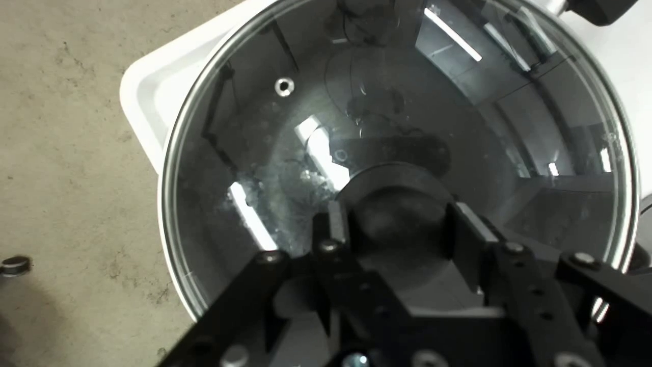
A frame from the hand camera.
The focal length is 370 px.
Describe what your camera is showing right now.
A black gripper is reaching over a clear glass lid with a metal rim and a dark knob, with a white surface under part of it and a beige, speckled surface to the left.
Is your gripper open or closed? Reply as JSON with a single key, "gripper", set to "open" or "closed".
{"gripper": "open"}
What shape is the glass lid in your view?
The glass lid is round.
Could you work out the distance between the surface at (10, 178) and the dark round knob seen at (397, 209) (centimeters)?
151.2
